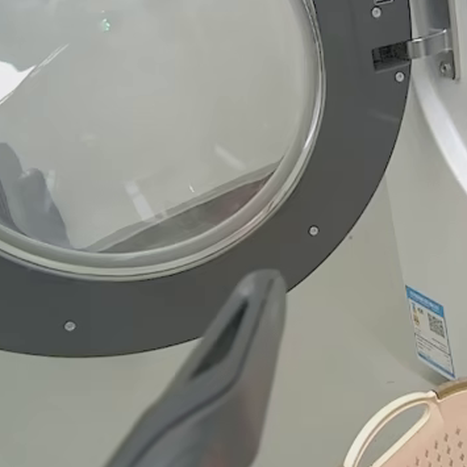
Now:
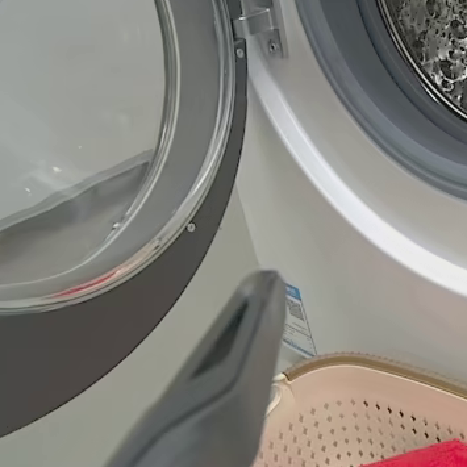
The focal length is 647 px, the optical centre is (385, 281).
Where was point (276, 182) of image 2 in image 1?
[434, 199]
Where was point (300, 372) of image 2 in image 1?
[449, 392]
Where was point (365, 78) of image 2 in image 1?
out of view
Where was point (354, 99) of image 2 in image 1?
out of view
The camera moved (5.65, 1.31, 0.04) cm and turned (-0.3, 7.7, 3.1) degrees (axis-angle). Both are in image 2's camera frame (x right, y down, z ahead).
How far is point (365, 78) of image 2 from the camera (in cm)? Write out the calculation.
Match in image 1: out of view, so can't triangulate
Depth by eye ≈ 48.3 cm
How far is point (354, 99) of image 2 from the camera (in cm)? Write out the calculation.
Match in image 1: out of view, so can't triangulate
Depth by eye ≈ 48.6 cm
